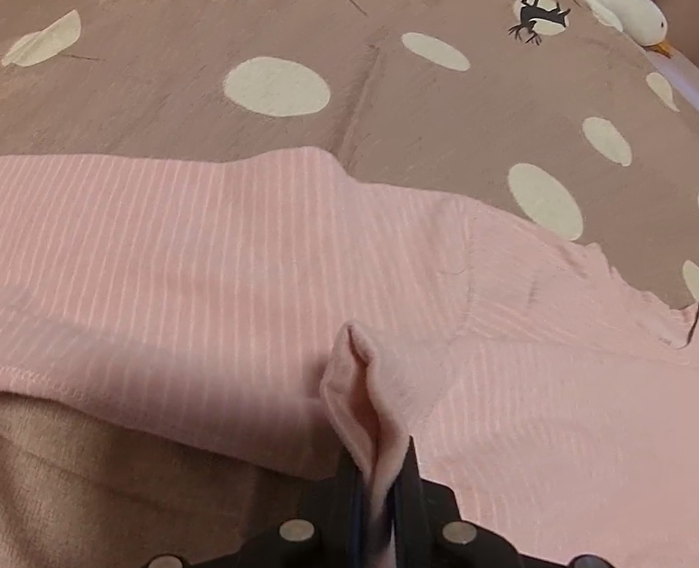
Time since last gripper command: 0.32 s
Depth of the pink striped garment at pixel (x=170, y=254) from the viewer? Roughly 0.16 m.
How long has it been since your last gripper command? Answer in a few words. 0.32 s
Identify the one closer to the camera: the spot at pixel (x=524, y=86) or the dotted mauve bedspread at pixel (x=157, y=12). The dotted mauve bedspread at pixel (x=157, y=12).
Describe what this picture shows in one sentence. A black two-fingered gripper is pinching a fold of a pink striped garment that lies on a brownish-mauve cloth with pale oval spots.
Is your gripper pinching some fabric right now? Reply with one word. Yes
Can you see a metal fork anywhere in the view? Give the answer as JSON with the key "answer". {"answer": "no"}
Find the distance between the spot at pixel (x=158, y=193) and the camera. Roughly 0.18 m.
